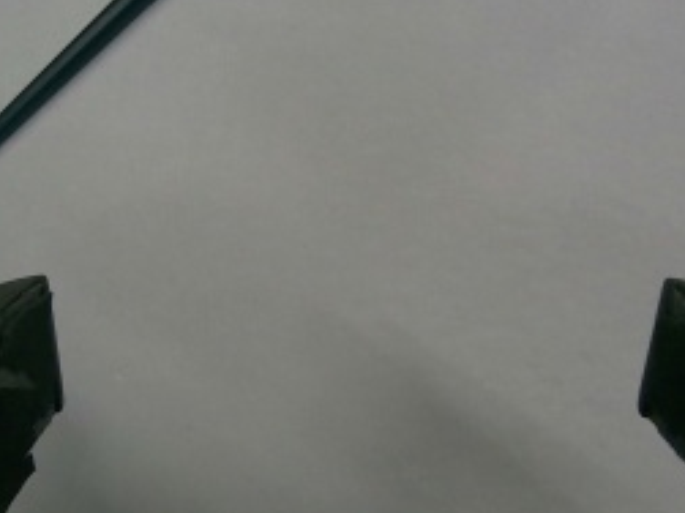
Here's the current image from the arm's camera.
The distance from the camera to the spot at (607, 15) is 18.0 centimetres.
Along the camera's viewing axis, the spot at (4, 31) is 17.1 centimetres out.
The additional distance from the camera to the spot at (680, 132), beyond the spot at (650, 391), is 7.9 centimetres.
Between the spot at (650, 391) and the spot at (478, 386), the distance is 5.7 centimetres.
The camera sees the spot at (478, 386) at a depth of 14.3 centimetres.
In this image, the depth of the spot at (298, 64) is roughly 17.0 centimetres.
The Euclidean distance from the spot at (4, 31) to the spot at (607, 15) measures 17.8 centimetres.
